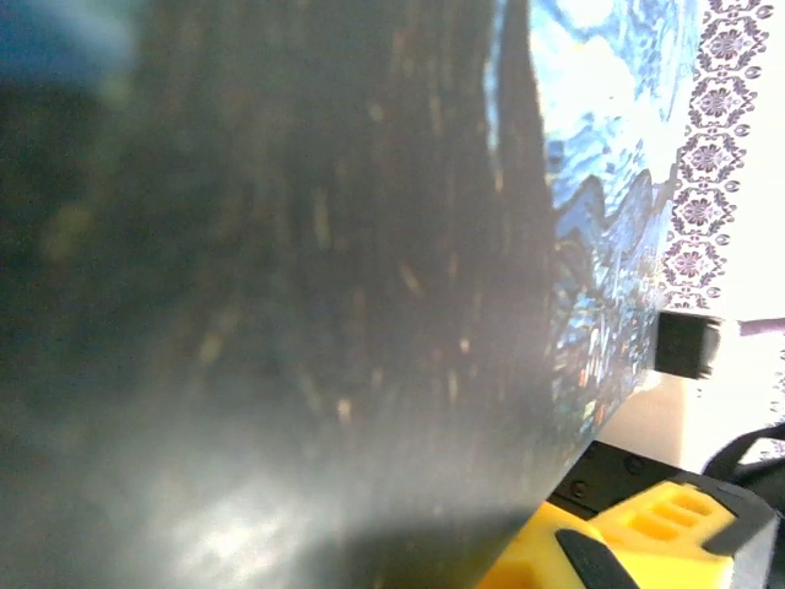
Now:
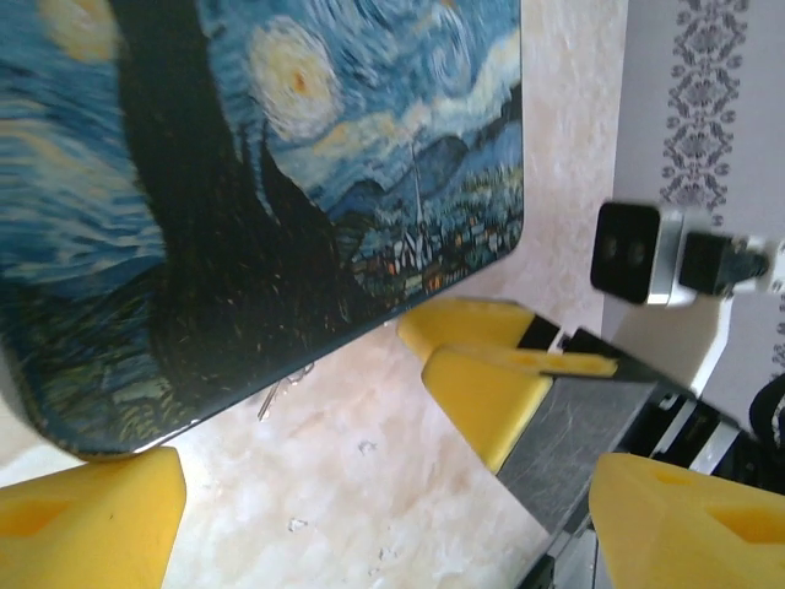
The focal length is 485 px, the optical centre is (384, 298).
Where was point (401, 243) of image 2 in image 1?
moved
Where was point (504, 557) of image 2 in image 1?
out of view
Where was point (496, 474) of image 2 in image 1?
out of view
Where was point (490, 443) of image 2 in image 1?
out of view
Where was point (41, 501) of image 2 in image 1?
on the gripper
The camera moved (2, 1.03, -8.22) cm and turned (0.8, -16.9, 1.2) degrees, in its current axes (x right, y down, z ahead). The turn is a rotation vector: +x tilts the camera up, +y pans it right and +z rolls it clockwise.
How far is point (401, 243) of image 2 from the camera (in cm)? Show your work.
In image 1: it moved, so can't triangulate
Estimated depth ≈ 13.1 cm
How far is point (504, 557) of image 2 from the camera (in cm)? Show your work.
In image 1: out of view, so can't triangulate
Estimated depth ≈ 41.7 cm
